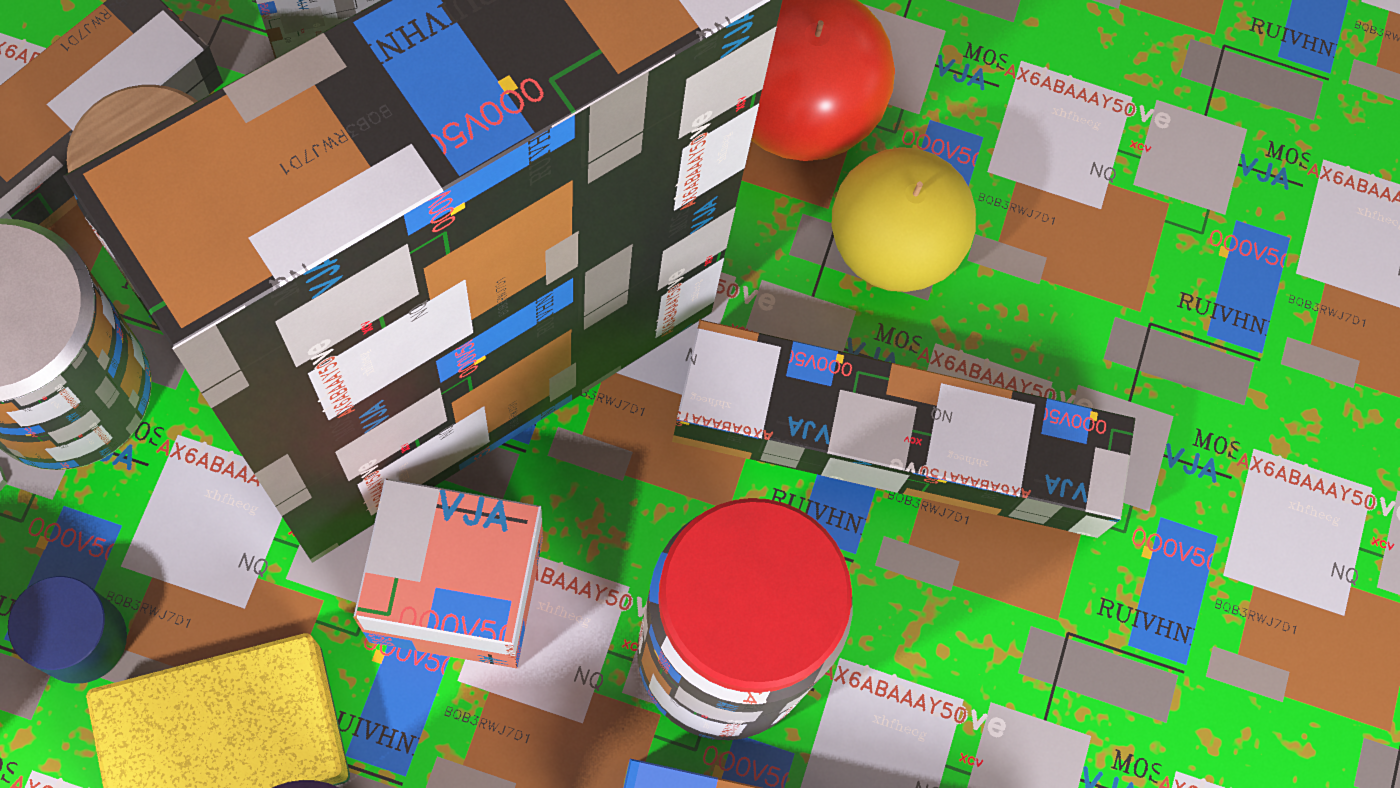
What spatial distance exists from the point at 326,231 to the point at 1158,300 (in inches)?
17.99

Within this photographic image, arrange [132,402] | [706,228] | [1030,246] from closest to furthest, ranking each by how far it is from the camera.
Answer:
[706,228] → [132,402] → [1030,246]

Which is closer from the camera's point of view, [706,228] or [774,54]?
[706,228]

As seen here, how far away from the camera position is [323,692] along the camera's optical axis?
2.418ft

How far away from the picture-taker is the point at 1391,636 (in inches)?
31.80

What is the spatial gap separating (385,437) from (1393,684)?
45.0cm

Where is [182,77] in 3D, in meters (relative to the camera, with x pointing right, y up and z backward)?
(-0.230, 0.140, -0.813)

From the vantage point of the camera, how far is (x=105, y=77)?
0.802 meters

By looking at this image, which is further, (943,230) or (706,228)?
(943,230)

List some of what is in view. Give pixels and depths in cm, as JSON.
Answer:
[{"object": "cylinder", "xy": [67, 630], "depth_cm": 72.9}]

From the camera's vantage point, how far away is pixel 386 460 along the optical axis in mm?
720

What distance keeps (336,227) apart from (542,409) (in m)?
0.283

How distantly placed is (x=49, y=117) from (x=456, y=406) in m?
0.239

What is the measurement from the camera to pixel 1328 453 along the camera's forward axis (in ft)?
2.725

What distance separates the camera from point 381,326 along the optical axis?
1.932 ft

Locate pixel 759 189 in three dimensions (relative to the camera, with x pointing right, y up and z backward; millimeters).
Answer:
(28, 95, -849)

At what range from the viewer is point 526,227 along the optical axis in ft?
1.940

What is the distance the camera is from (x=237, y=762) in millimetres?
725
